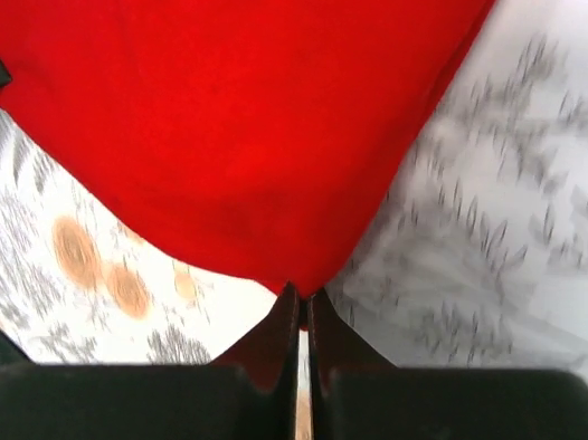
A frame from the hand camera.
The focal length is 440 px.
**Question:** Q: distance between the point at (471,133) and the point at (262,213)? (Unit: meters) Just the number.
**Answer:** 0.070

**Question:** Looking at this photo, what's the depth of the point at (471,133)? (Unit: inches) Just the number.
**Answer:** 4.4

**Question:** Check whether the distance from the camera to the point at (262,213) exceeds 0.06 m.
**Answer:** yes

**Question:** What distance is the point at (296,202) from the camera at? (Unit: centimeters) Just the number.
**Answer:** 13.9

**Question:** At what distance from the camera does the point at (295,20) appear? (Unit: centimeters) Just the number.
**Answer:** 12.1

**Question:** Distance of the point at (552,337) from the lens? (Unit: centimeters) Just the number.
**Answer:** 11.3

